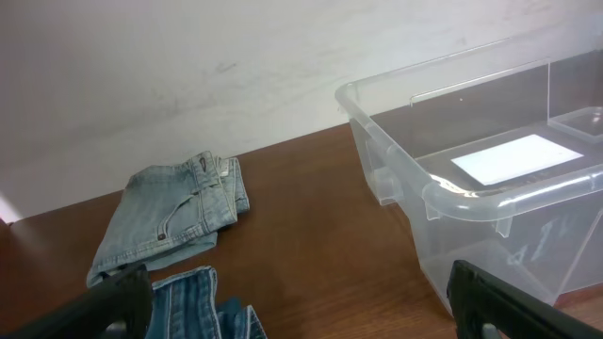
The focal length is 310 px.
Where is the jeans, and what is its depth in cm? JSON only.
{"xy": [185, 199], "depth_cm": 47.2}
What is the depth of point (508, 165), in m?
0.380
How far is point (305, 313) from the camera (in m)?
0.282
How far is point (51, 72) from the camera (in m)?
0.525
